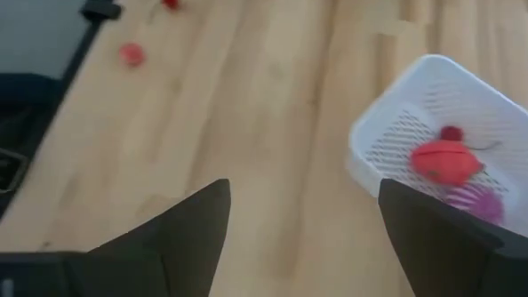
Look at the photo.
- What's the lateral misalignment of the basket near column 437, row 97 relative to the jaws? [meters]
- Around 0.17 meters right.
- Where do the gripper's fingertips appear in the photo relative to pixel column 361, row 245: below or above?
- In the photo, the gripper's fingertips are above pixel column 361, row 245.
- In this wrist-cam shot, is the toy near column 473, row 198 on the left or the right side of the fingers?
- From what I can see, right.
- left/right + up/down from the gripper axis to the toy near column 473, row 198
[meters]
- You'd move 0.18 meters right and 0.10 meters down.
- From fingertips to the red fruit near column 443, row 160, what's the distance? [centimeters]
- I estimate 24 centimeters.
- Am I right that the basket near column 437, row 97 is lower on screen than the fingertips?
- No.
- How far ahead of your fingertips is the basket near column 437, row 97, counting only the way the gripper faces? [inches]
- Close to 9 inches.
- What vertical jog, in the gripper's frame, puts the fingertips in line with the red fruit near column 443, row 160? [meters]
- Go 0.07 meters down.
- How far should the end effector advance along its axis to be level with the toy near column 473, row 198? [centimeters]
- The toy near column 473, row 198 is 15 centimeters ahead.
